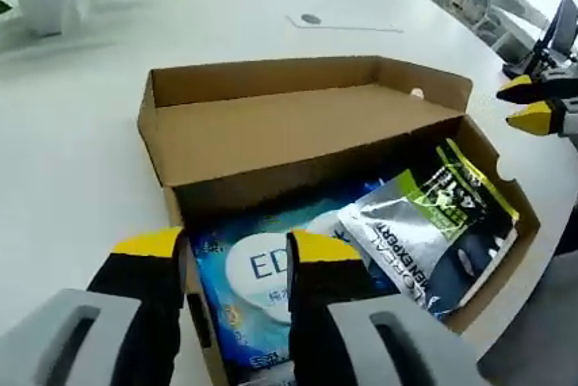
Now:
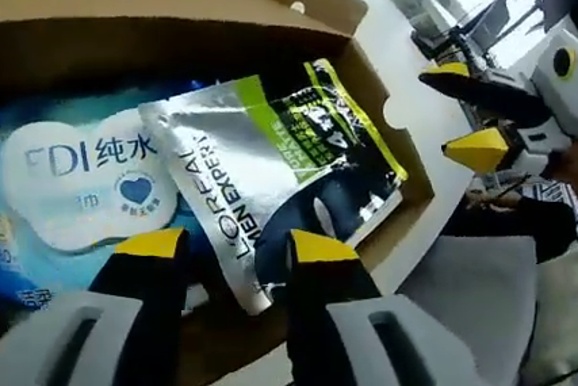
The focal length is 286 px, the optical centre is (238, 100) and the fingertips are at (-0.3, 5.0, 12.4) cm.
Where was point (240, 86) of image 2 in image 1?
[398, 181]
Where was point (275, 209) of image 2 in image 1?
[435, 263]
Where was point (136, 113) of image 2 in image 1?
[332, 216]
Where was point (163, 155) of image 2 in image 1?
[358, 242]
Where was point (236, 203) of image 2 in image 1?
[410, 265]
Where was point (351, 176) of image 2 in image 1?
[480, 227]
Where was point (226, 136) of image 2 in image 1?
[397, 220]
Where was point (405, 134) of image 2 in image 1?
[514, 183]
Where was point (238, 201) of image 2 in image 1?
[412, 263]
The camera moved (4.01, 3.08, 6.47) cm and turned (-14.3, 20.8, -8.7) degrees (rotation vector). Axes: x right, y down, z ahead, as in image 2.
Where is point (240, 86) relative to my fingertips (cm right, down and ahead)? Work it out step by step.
In image 1: (398, 181)
Lens distortion: too large to triangulate
Estimated depth ≈ 17.7 cm
Right of the camera = (x − centre x) × depth / focal length = (240 − 238) × 17.7 / 286 = 0.1 cm
Down from the camera = (y − centre y) × depth / focal length = (86 − 100) × 17.7 / 286 = -0.9 cm
Offset = (right, down, depth) − fingertips = (0.1, -0.9, 17.7) − (-0.3, 5.0, 12.4) = (0.4, -5.9, 5.3) cm
Between the fingers? no
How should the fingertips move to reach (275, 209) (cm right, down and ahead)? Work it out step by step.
In image 1: (435, 263)
Lens distortion: too large to triangulate
Estimated depth ≈ 13.4 cm
Right of the camera ≈ 1.8 cm
Down from the camera ≈ 5.4 cm
Offset = (right, down, depth) − fingertips = (1.8, 5.4, 13.4) − (-0.3, 5.0, 12.4) = (2.1, 0.4, 1.0) cm
Between the fingers? maybe
